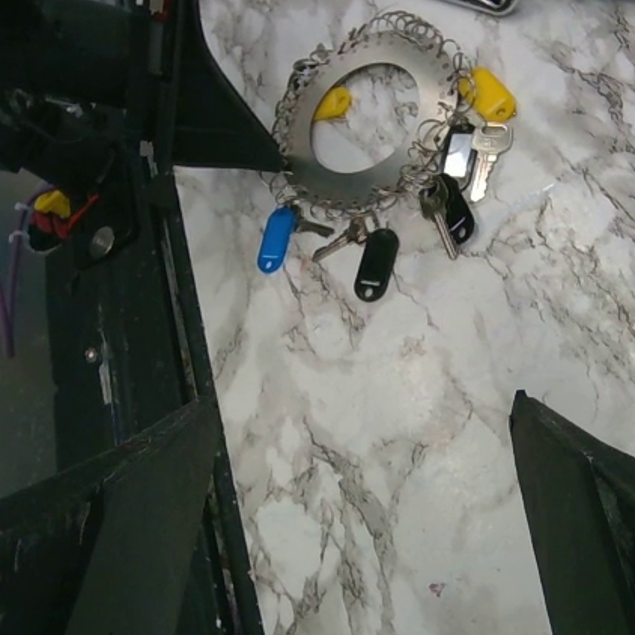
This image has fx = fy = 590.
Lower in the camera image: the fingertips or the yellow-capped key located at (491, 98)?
the fingertips
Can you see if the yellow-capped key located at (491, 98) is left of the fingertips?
no
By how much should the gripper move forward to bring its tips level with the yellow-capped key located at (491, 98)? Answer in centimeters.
26.6 cm
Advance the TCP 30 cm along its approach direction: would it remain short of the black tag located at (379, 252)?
no
